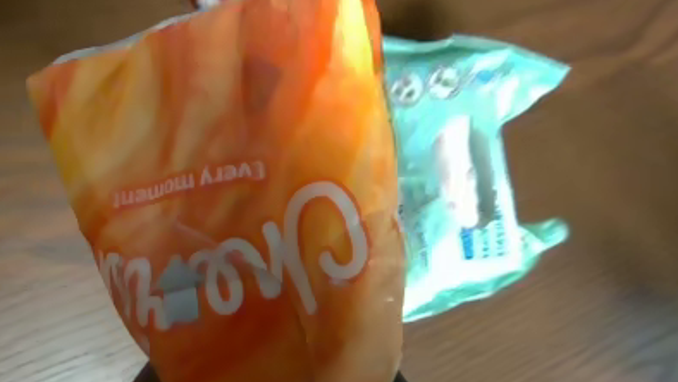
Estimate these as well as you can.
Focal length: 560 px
[INFO] depth offset the point at <668, 293> relative to the point at <128, 363> (millimetres): 171
[INFO] farther of the point at <546, 121> and the point at <205, 97>: point at <546, 121>
[INFO] the point at <128, 363> → the point at <546, 121> length (millimetres): 242
[INFO] the point at <350, 73>/the point at <57, 269> farther from lens: point at <57, 269>
